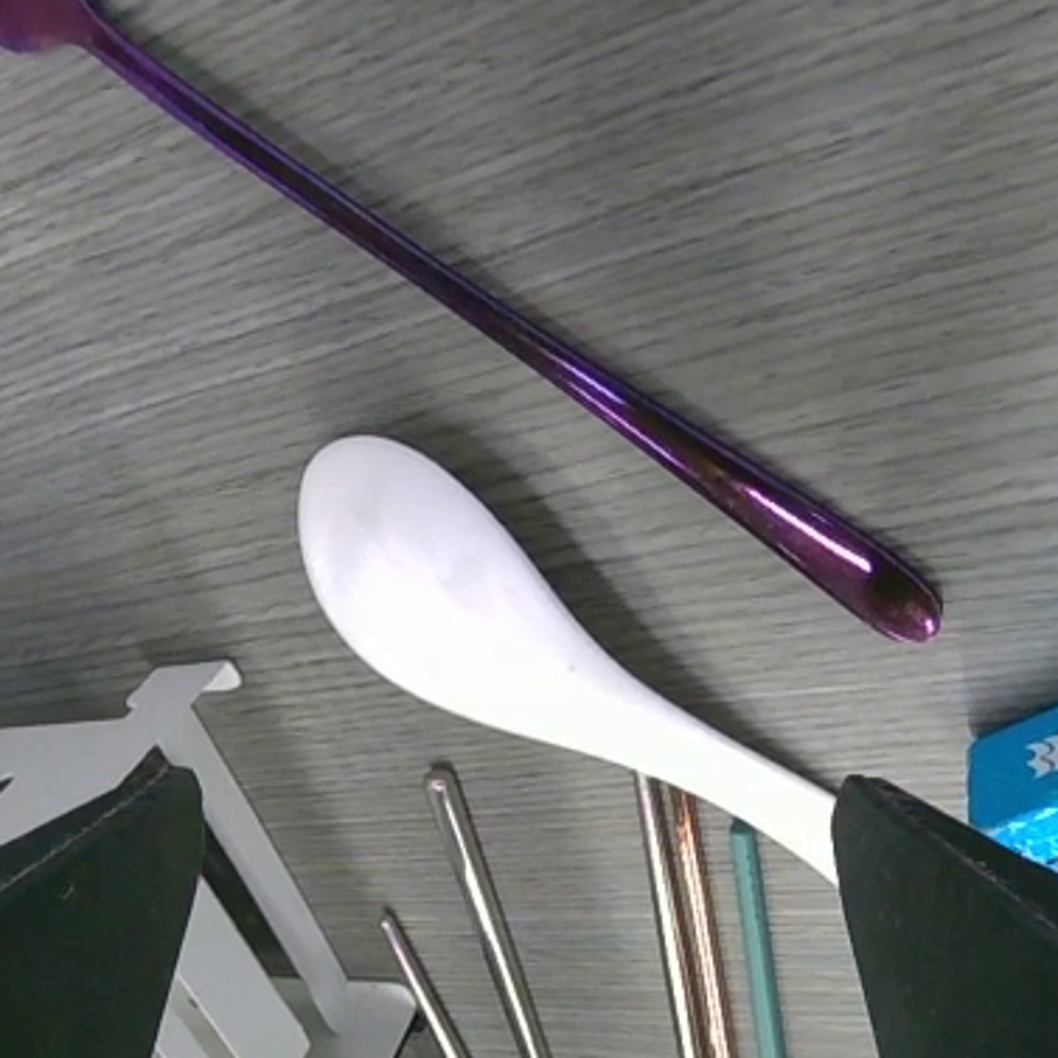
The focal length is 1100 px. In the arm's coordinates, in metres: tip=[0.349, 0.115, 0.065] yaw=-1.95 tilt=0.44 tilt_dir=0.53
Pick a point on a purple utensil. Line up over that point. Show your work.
Purple utensil: at (829, 548)
Going straight down, the gripper lands at: (593, 647)
Gap right in the image ≈ 0.033 m
Gap up in the image ≈ 0.020 m
Image right, in the arm's axes = (cos(yaw), sin(yaw)) = (cos(-1.95), sin(-1.95)) = (-0.370, -0.929)
Image up, in the arm's axes = (-sin(yaw), cos(yaw)) = (0.929, -0.370)
Move = gap right × image right + gap up × image up = 0.033 × (-0.370, -0.929) + 0.020 × (0.929, -0.370) = (0.006, -0.038) m
Target = tip + move = (0.349, 0.115) + (0.006, -0.038) = (0.355, 0.077) m
Length of the move = √(0.006² + (-0.038)²) = 0.038 m
Already lined up (within 0.02 m)? 0.038 ≥ 0.02, so no
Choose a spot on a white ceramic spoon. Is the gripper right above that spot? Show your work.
White ceramic spoon: at (425, 582)
Going straight down, the gripper lands at: (593, 647)
Gap right in the image ≈ -0.027 m
Gap up in the image ≈ 0.010 m
Image right, in the arm's axes = (cos(yaw), sin(yaw)) = (cos(-1.95), sin(-1.95)) = (-0.370, -0.929)
Image up, in the arm's axes = (-sin(yaw), cos(yaw)) = (0.929, -0.370)
Move = gap right × image right + gap up × image up = -0.027 × (-0.370, -0.929) + 0.010 × (0.929, -0.370) = (0.019, 0.021) m
Target = tip + move = (0.349, 0.115) + (0.019, 0.021) = (0.368, 0.136) m
Length of the move = √(0.019² + 0.021²) = 0.028 m
Lined up (within 0.02 m)? 0.028 ≥ 0.02, so no
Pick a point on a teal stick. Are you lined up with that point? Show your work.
Teal stick: at (756, 919)
Going straight down, the gripper lands at: (593, 647)
Gap right in the image ≈ 0.032 m
Gap up in the image ≈ -0.065 m
Image right, in the arm's axes = (cos(yaw), sin(yaw)) = (cos(-1.95), sin(-1.95)) = (-0.370, -0.929)
Image up, in the arm's axes = (-sin(yaw), cos(yaw)) = (0.929, -0.370)
Move = gap right × image right + gap up × image up = 0.032 × (-0.370, -0.929) + (-0.065) × (0.929, -0.370) = (-0.072, -0.006) m
Target = tip + move = (0.349, 0.115) + (-0.072, -0.006) = (0.277, 0.109) m
Length of the move = √((-0.072)² + (-0.006)²) = 0.072 m
Lined up (within 0.02 m)? 0.072 ≥ 0.02, so no
